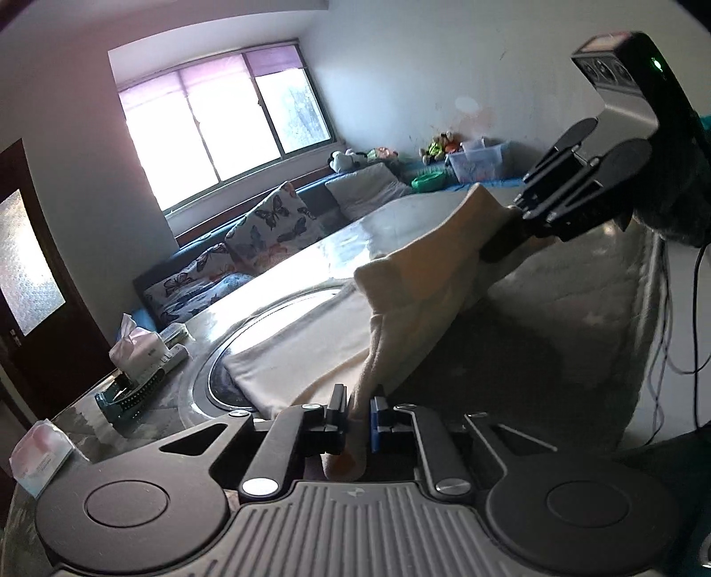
Please tell me the depth of the spot at (x=179, y=458) as seen from the camera.
a. 11.4cm b. 3.6cm c. 6.4cm
Answer: c. 6.4cm
Range to the spot at (x=315, y=146)?
a. 1438.9cm b. 676.7cm c. 318.3cm
Answer: c. 318.3cm
Work out how far the spot at (x=417, y=274) is from the camera's viewpoint.
a. 9.7cm b. 18.0cm
Answer: b. 18.0cm
What's the distance to the spot at (x=105, y=282) from the camera position?
a. 97.5cm b. 168.6cm c. 32.6cm d. 56.4cm
Answer: b. 168.6cm
How far from the camera would you say the spot at (x=247, y=342) is?
a. 21.5cm b. 44.6cm
Answer: b. 44.6cm
